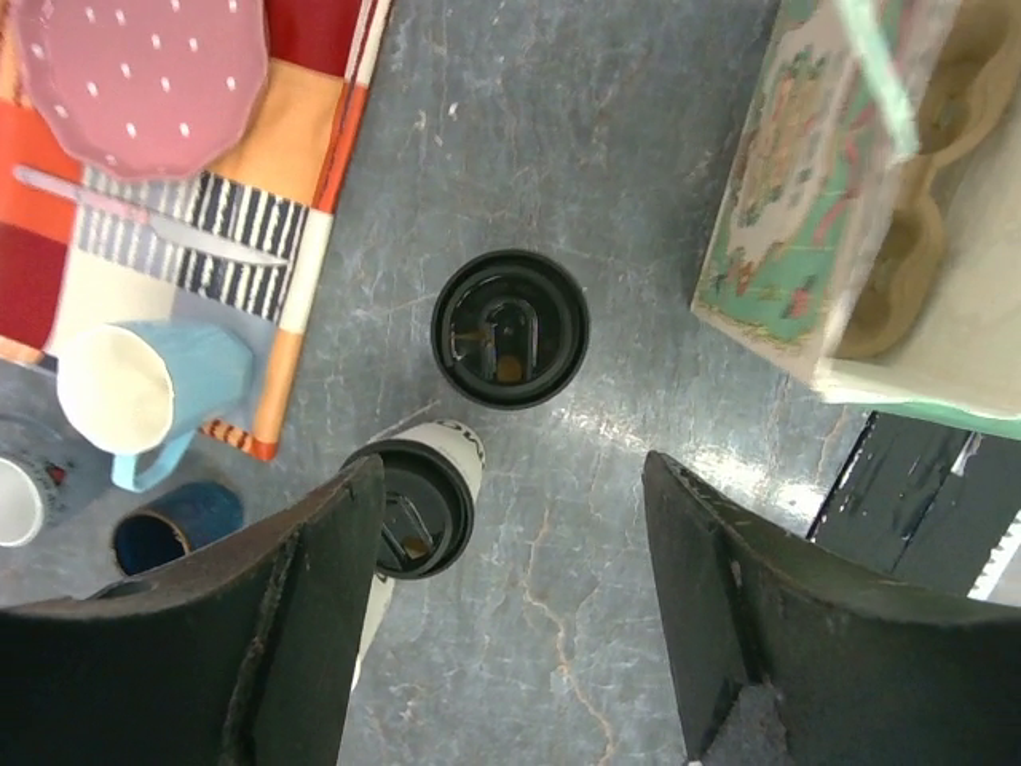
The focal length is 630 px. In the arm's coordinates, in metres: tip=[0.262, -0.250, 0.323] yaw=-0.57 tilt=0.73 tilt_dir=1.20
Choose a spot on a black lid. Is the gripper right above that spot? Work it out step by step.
Black lid: at (512, 311)
Going straight down, the gripper lands at: (580, 361)
Error right in the picture ≈ -0.036 m
Error up in the picture ≈ 0.028 m
Picture right, in the arm's axes = (cos(yaw), sin(yaw)) = (cos(-0.57), sin(-0.57)) = (0.842, -0.540)
Picture up, in the arm's axes = (-sin(yaw), cos(yaw)) = (0.540, 0.842)
Move = error right * picture right + error up * picture up = -0.036 * (0.842, -0.540) + 0.028 * (0.540, 0.842) = (-0.015, 0.043) m
Target = tip + move = (0.262, -0.250) + (-0.015, 0.043) = (0.247, -0.207) m
Distance to move = sqrt((-0.015)^2 + 0.043^2) = 0.046 m
Lined up (within 0.02 m)? 0.046 >= 0.02, so no
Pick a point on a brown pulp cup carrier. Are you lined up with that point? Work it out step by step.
Brown pulp cup carrier: at (973, 86)
Going straight down, the gripper lands at: (580, 361)
Error right in the picture ≈ 0.211 m
Error up in the picture ≈ 0.149 m
Picture right, in the arm's axes = (cos(yaw), sin(yaw)) = (cos(-0.57), sin(-0.57)) = (0.842, -0.540)
Picture up, in the arm's axes = (-sin(yaw), cos(yaw)) = (0.540, 0.842)
Move = error right * picture right + error up * picture up = 0.211 * (0.842, -0.540) + 0.149 * (0.540, 0.842) = (0.258, 0.012) m
Target = tip + move = (0.262, -0.250) + (0.258, 0.012) = (0.520, -0.238) m
Distance to move = sqrt(0.258^2 + 0.012^2) = 0.258 m
Lined up (within 0.02 m)? 0.258 >= 0.02, so no
